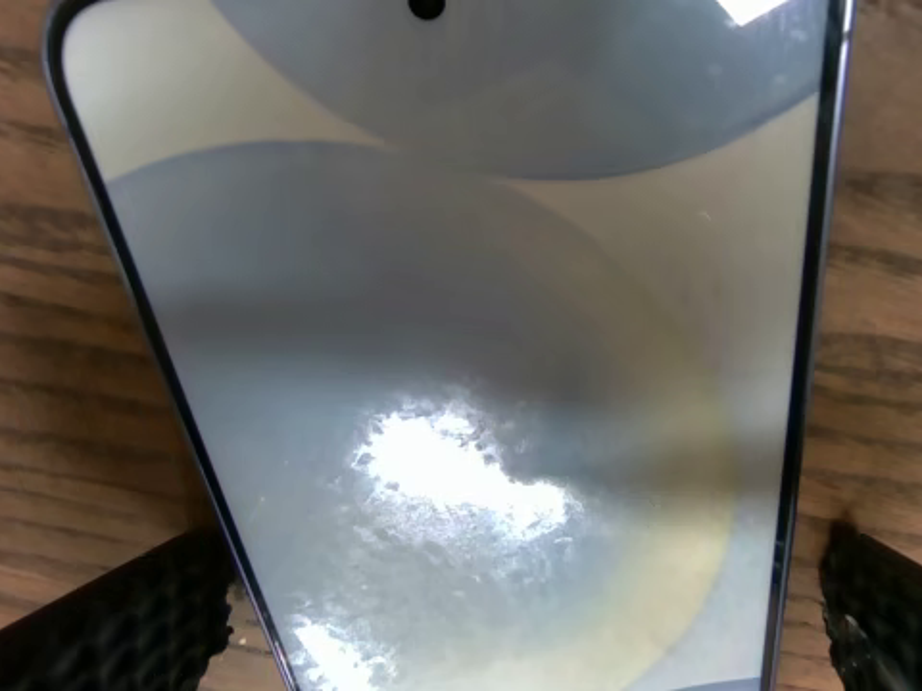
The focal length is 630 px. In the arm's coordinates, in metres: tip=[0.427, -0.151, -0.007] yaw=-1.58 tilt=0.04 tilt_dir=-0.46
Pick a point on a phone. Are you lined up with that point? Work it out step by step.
Phone: at (461, 204)
Going straight down, the gripper lands at: (502, 567)
Offset right in the image ≈ -0.005 m
Offset up in the image ≈ 0.056 m
Image right, in the arm's axes = (cos(yaw), sin(yaw)) = (cos(-1.58), sin(-1.58)) = (-0.009, -1.000)
Image up, in the arm's axes = (-sin(yaw), cos(yaw)) = (1.000, -0.009)
Move = offset right × image right + offset up × image up = -0.005 × (-0.009, -1.000) + 0.056 × (1.000, -0.009) = (0.056, 0.004) m
Goal = tip + move = (0.427, -0.151) + (0.056, 0.004) = (0.483, -0.147) m
Length of the move = √(0.056² + 0.004²) = 0.056 m
Lined up (within 0.02 m)? 0.056 ≥ 0.02, so no
